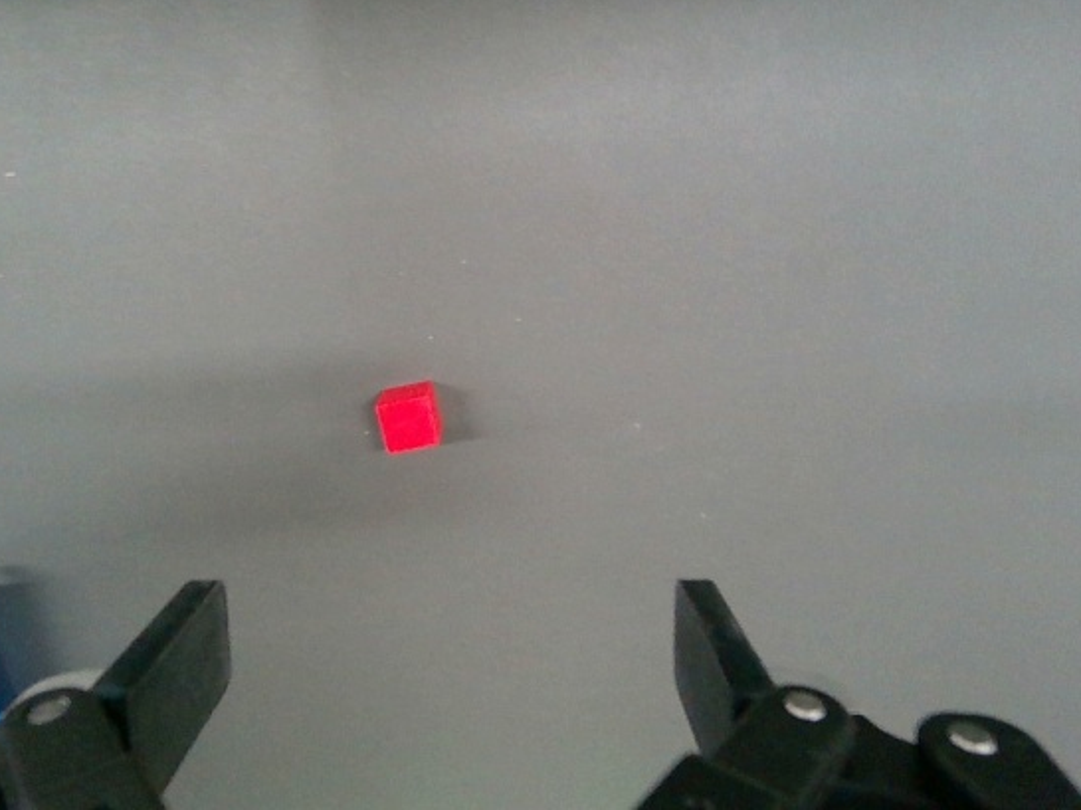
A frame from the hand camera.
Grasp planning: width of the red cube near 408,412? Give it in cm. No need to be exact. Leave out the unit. 4
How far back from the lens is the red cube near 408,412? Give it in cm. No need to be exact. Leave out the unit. 50
